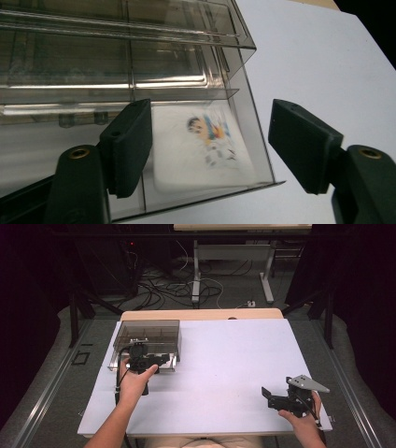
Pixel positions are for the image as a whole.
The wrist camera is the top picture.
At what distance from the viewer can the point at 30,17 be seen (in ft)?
0.32

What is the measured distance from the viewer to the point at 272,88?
0.925ft

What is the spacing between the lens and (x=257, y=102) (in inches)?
10.30

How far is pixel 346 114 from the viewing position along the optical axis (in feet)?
1.04

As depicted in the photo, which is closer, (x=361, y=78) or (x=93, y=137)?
(x=93, y=137)

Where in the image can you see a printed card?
(201, 144)

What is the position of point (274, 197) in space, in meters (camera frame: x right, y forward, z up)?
(0.080, 0.213, -0.090)

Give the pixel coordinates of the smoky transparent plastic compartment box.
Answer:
(187, 60)

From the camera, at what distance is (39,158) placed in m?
0.16

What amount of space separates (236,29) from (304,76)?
0.22 metres

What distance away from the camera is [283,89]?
0.948 ft

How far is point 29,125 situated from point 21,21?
0.10 m

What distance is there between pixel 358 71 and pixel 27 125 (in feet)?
1.67

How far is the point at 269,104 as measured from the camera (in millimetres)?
267

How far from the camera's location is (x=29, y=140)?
0.525 ft

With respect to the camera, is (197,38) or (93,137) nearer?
(197,38)

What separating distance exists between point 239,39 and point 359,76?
37.1 cm

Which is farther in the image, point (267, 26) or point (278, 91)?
point (267, 26)

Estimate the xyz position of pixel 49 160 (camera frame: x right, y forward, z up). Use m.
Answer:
(-0.118, 0.159, -0.038)
